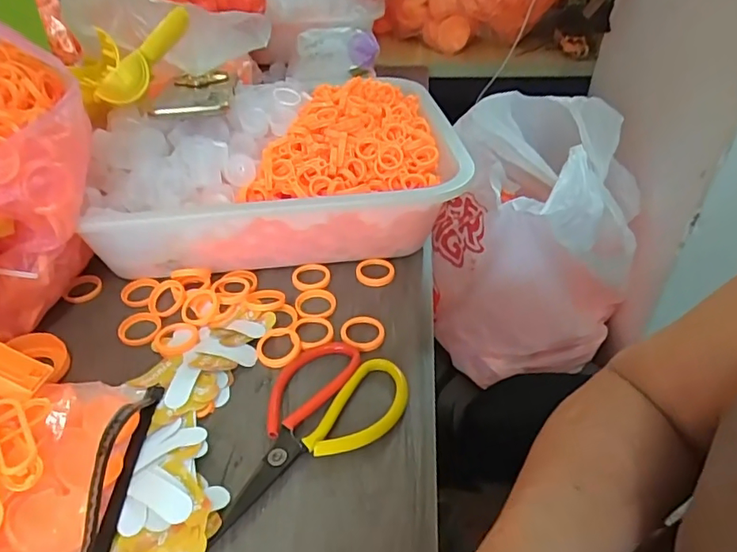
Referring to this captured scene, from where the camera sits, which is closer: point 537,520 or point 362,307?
point 537,520

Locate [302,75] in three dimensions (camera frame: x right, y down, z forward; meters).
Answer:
(-0.109, -0.329, 0.844)

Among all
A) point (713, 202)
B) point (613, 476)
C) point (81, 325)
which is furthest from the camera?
point (713, 202)

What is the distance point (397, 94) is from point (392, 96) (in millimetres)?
11

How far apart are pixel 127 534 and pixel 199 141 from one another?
1.066 feet

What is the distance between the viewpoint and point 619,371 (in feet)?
1.078

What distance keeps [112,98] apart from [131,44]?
8.8 cm

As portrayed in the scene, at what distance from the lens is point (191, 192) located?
0.469m

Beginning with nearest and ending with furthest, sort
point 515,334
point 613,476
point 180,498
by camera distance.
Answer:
point 613,476 → point 180,498 → point 515,334

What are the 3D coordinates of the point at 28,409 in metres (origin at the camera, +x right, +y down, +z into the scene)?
(-0.210, 0.083, 0.304)

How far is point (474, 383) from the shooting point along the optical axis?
713mm

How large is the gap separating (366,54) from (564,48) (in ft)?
1.176

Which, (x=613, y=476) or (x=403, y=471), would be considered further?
(x=403, y=471)

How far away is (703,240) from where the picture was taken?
0.577m

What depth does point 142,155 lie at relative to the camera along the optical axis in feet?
1.566

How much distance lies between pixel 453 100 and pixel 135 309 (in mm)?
657

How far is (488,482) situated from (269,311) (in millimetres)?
348

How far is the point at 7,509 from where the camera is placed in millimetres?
263

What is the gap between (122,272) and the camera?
0.468 meters

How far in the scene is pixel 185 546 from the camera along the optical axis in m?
0.280

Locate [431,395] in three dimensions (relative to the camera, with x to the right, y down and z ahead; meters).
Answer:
(0.044, 0.084, 0.371)

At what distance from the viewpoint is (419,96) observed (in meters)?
0.582
